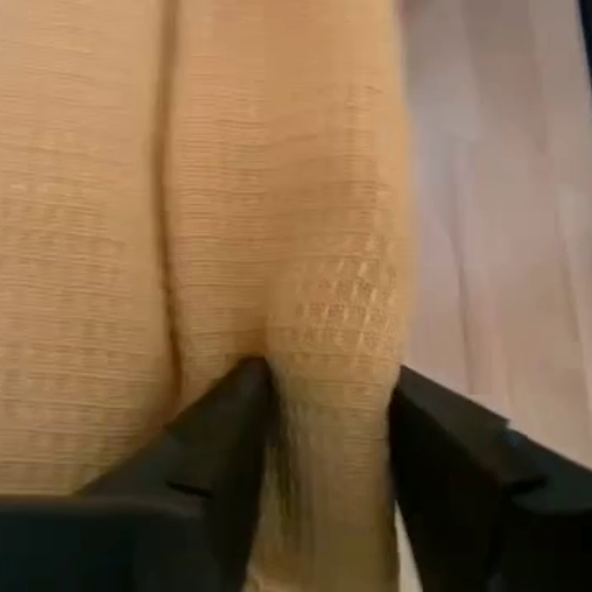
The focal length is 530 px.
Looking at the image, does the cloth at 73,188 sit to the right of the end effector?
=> no
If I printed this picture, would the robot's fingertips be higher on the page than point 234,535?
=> yes
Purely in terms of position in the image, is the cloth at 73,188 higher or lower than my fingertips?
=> higher
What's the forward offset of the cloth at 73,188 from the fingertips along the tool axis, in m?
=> 0.010 m
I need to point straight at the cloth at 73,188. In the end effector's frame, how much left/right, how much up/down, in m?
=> left 0.049 m / up 0.040 m
